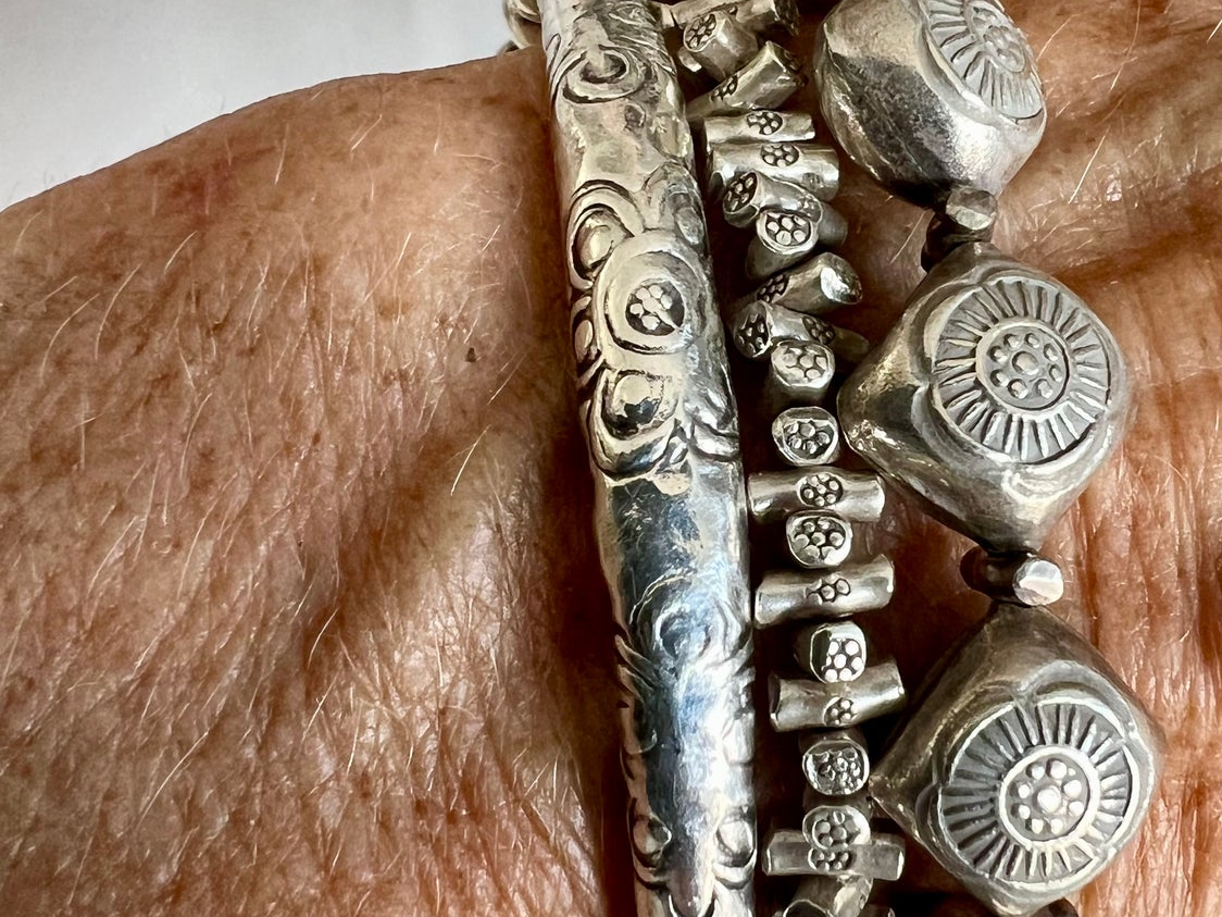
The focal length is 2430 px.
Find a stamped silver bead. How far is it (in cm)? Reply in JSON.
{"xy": [1021, 765], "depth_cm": 12.6}
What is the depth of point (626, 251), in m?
0.128
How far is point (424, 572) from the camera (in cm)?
13.4
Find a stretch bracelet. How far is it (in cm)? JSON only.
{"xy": [824, 482], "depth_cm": 12.9}
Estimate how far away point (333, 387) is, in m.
0.137
